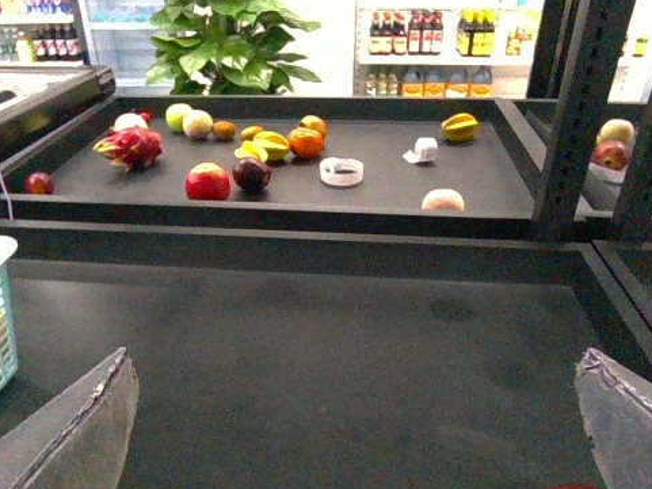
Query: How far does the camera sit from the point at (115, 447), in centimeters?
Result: 8.6
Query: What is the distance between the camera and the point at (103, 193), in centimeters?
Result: 115.7
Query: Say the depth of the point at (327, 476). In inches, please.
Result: 23.1
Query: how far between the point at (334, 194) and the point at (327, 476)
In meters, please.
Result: 0.680
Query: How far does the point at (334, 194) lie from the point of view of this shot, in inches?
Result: 45.8
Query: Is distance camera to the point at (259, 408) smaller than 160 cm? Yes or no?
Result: yes
